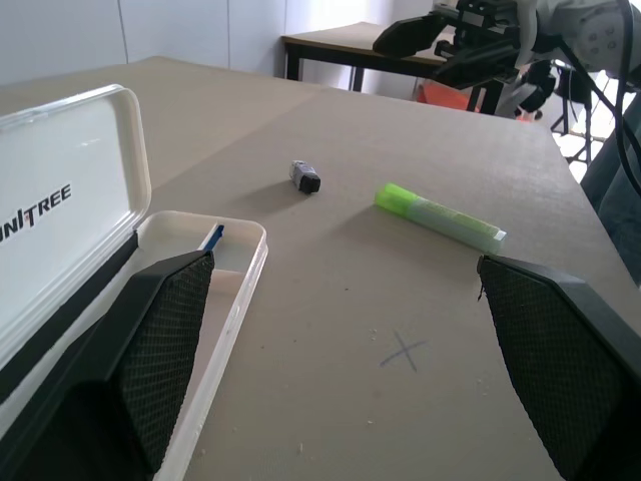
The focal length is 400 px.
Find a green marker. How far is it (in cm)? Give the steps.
Location: (475, 232)
Opposite edges: (378, 192), (501, 244)
Apparent size = √((501 − 378)² + (244 − 192)²) = 134 px
Actual size ≈ 10.9 cm
Distance = focal length × actual size / apparent size = 400 × 10.9 / 134 = 32.5 cm
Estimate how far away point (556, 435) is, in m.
0.07
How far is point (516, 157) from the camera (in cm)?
52.3
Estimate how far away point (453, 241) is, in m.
0.31
